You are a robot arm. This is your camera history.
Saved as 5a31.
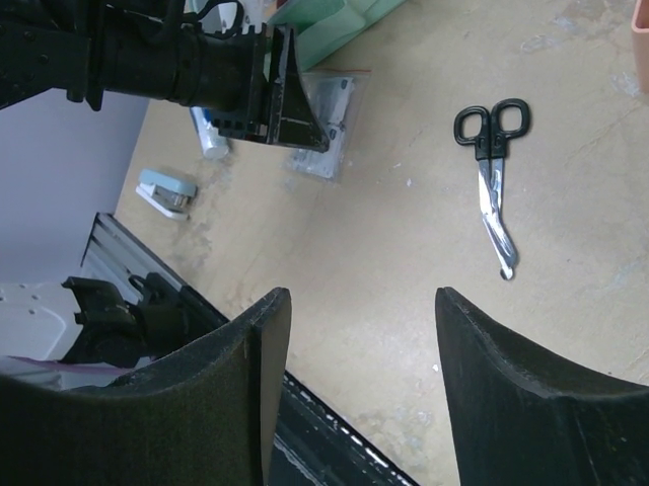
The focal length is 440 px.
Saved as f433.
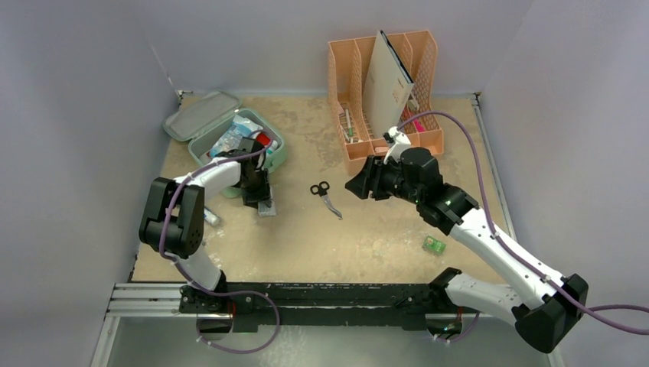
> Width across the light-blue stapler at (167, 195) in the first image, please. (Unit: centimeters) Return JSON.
{"value_cm": 4.7}
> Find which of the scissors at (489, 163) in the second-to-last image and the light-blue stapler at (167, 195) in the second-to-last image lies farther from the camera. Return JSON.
{"value": "light-blue stapler"}
